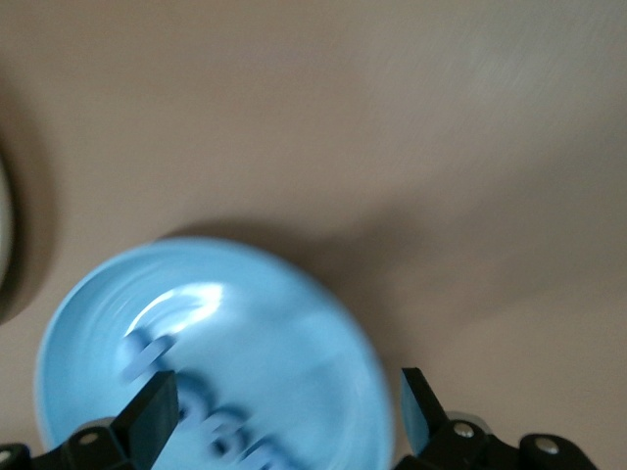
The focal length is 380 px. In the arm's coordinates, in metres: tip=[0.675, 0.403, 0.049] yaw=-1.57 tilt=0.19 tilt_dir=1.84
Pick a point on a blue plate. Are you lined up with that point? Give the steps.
Blue plate: pixel (270, 359)
Spot straight below the gripper: (311, 331)
Offset right in the image ≈ -0.023 m
Offset up in the image ≈ -0.019 m
Image right, in the arm's axes = (cos(yaw), sin(yaw)) = (cos(-1.57), sin(-1.57)) = (0.001, -1.000)
Image up, in the arm's axes = (-sin(yaw), cos(yaw)) = (1.000, 0.001)
Move = offset right × image right + offset up × image up = -0.023 × (0.001, -1.000) + (-0.019) × (1.000, 0.001) = (-0.019, 0.023) m
Target = tip + move = (0.675, 0.403) + (-0.019, 0.023) = (0.656, 0.426) m
Length of the move = √((-0.019)² + 0.023²) = 0.030 m
Lined up (within 0.02 m)? 0.030 ≥ 0.02, so no
